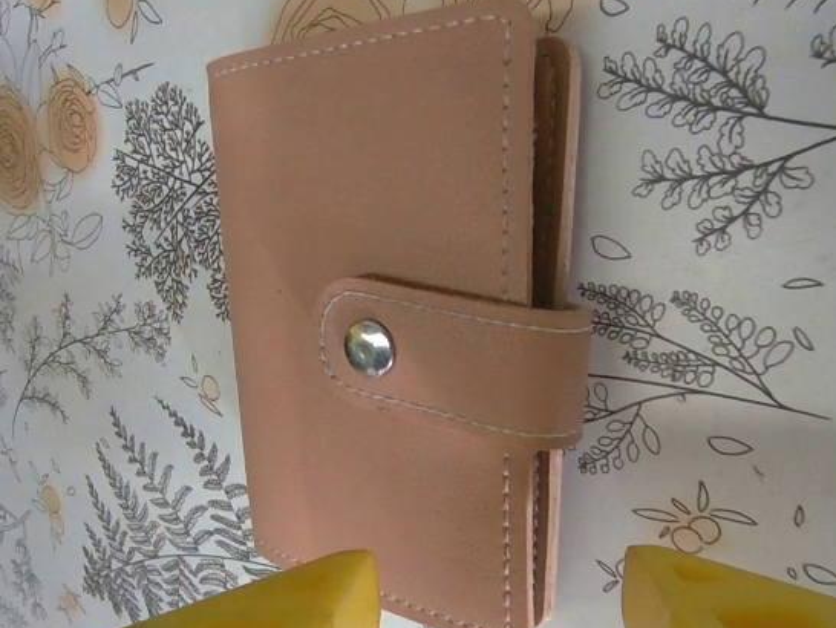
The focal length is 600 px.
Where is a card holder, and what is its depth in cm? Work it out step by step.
Pixel: (395, 152)
Edge pixels: (389, 20), (434, 625)
Apparent size = √((434 - 389)² + (625 - 20)²) = 607 px
Actual size ≈ 10.3 cm
Depth = focal length · actual size / apparent size = 600 · 10.3 / 607 = 10.2 cm
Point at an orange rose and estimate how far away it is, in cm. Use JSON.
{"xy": [22, 189], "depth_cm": 19.6}
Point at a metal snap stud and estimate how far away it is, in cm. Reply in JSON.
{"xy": [369, 346], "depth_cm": 9.7}
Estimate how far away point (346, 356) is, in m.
0.100
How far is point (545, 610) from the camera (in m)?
0.109
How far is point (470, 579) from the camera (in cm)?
10.3
